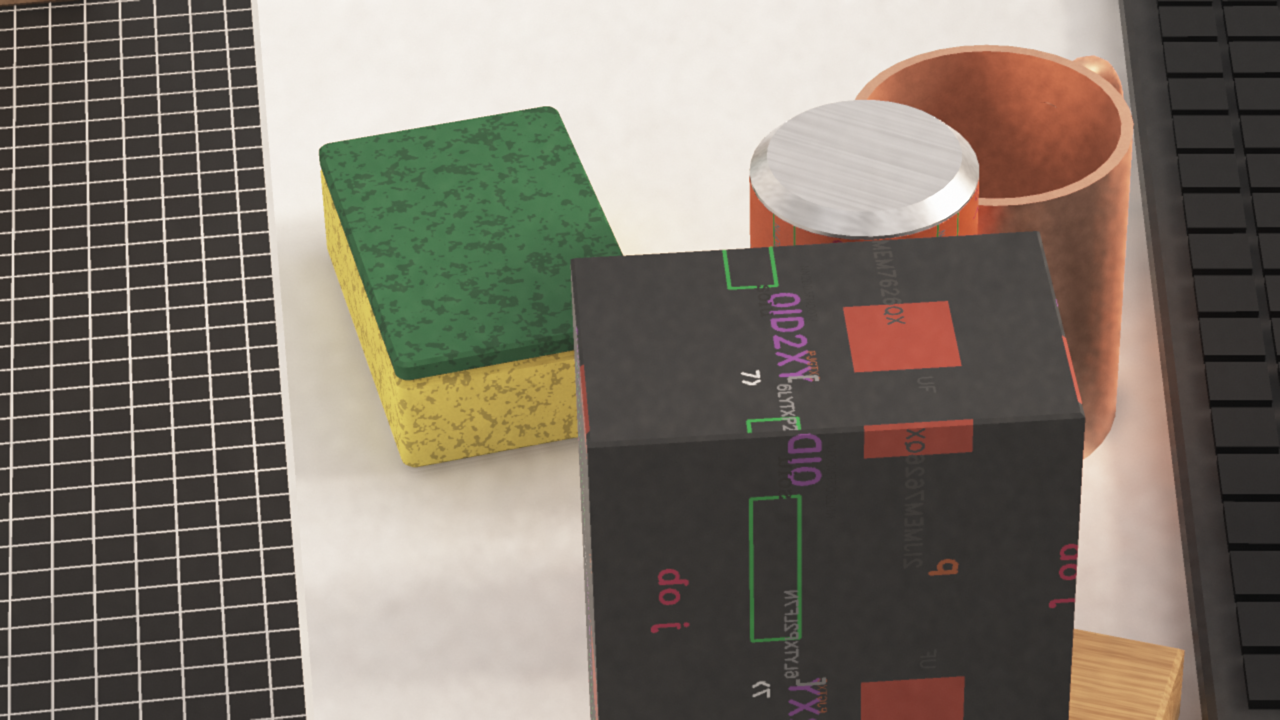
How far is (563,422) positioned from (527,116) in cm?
10.5

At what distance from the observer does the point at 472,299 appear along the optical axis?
41.33 inches

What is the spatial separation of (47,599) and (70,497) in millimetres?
81

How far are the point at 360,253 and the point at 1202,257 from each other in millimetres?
227

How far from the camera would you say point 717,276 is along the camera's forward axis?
0.840m

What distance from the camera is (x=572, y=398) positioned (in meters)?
1.049

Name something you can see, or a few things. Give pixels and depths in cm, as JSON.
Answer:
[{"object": "sponge", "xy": [465, 276], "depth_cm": 105.8}]

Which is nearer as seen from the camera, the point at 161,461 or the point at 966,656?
the point at 966,656

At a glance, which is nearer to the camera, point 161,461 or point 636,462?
point 636,462

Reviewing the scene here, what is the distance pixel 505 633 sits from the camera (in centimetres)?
100.0

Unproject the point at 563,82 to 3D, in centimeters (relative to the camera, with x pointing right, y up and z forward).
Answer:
(-2.3, 8.2, 119.3)

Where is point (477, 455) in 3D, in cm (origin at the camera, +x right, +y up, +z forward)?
(-4.3, -2.5, 105.4)

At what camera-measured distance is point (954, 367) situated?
2.669 feet

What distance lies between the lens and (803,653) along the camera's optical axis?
2.737 ft

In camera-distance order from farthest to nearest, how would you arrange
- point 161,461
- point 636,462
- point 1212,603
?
point 161,461 → point 1212,603 → point 636,462

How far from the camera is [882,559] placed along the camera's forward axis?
820 millimetres

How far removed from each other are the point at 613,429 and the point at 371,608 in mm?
222

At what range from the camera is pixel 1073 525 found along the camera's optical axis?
818 millimetres
